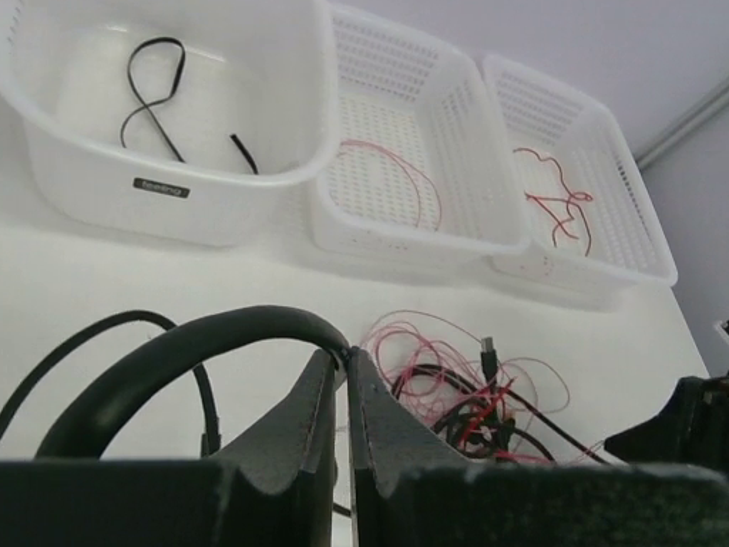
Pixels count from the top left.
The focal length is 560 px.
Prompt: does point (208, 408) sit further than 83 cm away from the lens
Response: No.

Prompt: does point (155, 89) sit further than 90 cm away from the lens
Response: No.

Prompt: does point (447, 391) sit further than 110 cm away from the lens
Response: No.

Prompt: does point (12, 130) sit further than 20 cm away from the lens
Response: Yes.

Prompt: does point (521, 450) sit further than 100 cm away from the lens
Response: No.

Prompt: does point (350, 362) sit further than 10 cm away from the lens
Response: Yes.

